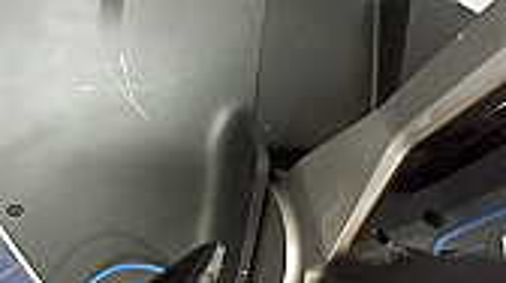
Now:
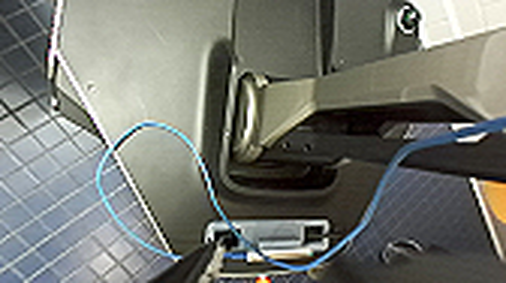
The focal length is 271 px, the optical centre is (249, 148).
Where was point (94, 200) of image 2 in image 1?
hidden
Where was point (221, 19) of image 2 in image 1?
[239, 71]
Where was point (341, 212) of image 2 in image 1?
out of view
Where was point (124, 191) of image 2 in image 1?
hidden
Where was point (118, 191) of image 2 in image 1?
hidden
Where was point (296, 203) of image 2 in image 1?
out of view
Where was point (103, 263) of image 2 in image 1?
out of view
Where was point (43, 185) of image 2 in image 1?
out of view
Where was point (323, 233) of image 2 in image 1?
out of view
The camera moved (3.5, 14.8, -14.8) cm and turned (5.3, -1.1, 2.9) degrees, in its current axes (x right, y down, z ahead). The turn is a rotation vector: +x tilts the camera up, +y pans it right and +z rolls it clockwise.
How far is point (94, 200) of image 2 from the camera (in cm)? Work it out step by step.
In image 1: hidden, so can't triangulate
Depth by eye: about 64.8 cm
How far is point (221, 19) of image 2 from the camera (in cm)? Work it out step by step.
In image 1: (239, 71)
Lens distortion: small
Corrected for the turn = (239, 71) rotated by (-5.3, 1.1, -2.9) degrees = (241, 98)
Shift in y = 98 - 19 = 79 px
Pixels from centre = 98 - 148 = -50 px
Depth = (focal length * move down - pixels from centre * move ahead) / shift = (271 * 14.8 - (-50) * (-14.8)) / 79 = (4010.8 - 740) / 79 = 3270.8 / 79 = 41.4 cm
